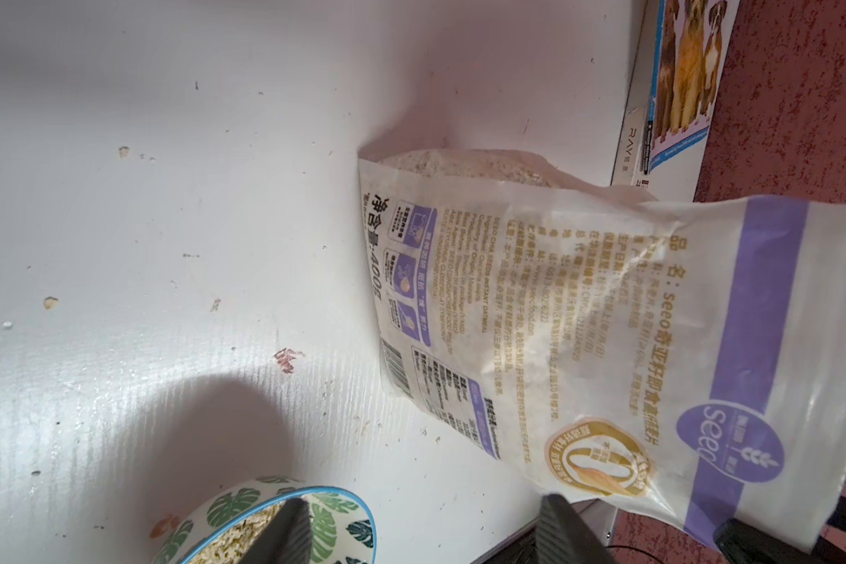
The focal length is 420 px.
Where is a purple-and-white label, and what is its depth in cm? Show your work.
Pixel: (577, 325)
Edges: (615, 503), (642, 202)
Span in pixels = √((642 − 615)² + (503 − 202)²) = 302 px
Actual span ≈ 12.2 cm
Depth = focal length × actual span / span in pixels = 420 × 12.2 / 302 = 17.0 cm
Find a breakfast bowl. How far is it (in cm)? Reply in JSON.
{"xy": [341, 522], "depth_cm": 23.2}
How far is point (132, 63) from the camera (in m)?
0.158
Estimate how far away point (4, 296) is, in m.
0.150
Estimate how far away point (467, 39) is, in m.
0.262
